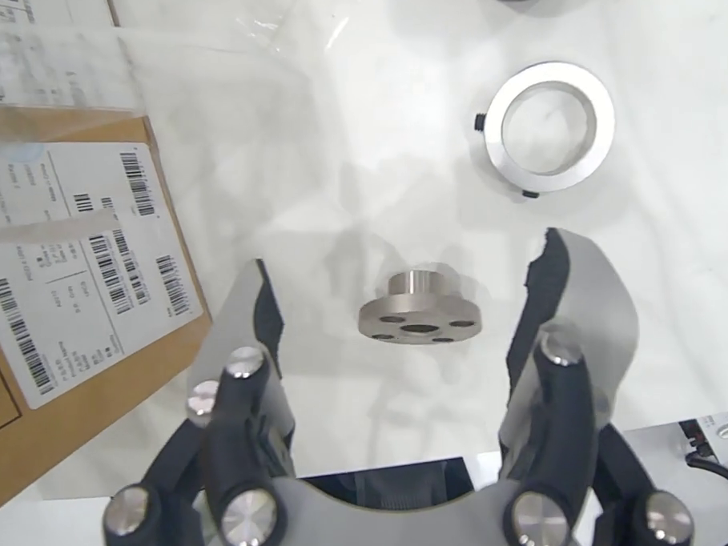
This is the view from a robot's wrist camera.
What's the distance from my viewpoint to the round metal flange at (570, 78)?
Answer:
13.9 centimetres
Please work out how wide the round metal flange at (570, 78) is.
Answer:
5.0 centimetres
